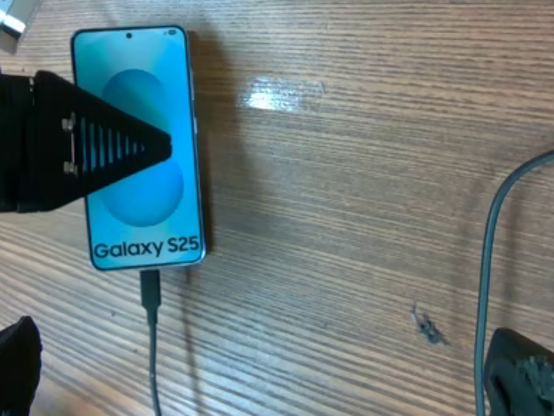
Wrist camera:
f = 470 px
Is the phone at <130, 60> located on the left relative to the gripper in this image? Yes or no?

Yes.

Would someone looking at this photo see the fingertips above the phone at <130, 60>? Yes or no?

No.

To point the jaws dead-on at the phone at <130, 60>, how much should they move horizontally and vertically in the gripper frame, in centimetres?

7.7 to the left / 2.3 up

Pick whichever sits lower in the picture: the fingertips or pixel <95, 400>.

Pixel <95, 400>.

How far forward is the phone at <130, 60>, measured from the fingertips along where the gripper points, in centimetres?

19.5

